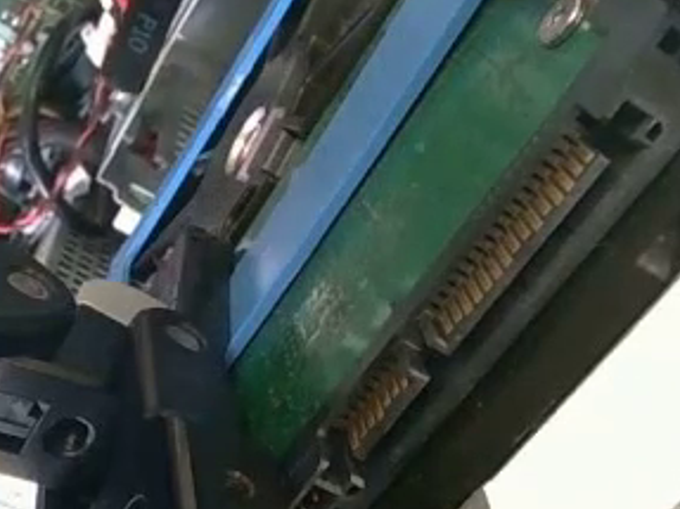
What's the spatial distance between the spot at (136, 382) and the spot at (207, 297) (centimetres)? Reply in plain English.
Taking depth into account, the spot at (136, 382) and the spot at (207, 297) are 3.6 centimetres apart.
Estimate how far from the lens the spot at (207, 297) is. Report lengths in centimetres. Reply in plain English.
The distance between the lens and the spot at (207, 297) is 13.6 centimetres.
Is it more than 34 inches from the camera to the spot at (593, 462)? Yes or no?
No
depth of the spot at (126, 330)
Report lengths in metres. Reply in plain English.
The estimated depth of the spot at (126, 330) from the camera is 0.114 metres.
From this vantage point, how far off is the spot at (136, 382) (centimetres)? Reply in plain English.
The spot at (136, 382) sits 10.2 centimetres from the camera.
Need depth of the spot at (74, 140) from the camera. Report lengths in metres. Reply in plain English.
Measured from the camera, the spot at (74, 140) is 0.319 metres away.
